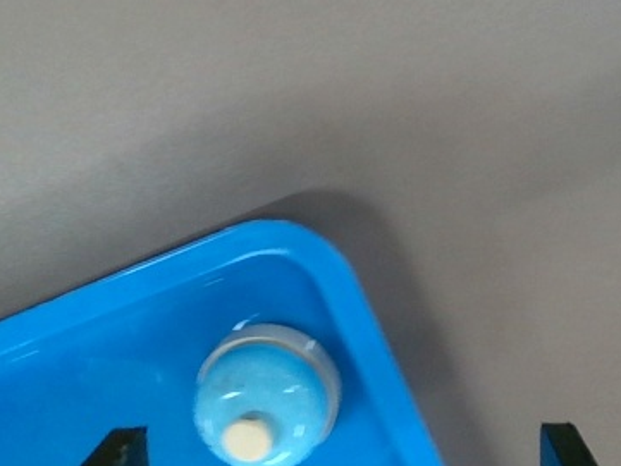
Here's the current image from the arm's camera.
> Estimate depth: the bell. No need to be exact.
28 centimeters.
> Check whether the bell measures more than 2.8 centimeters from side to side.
Yes.
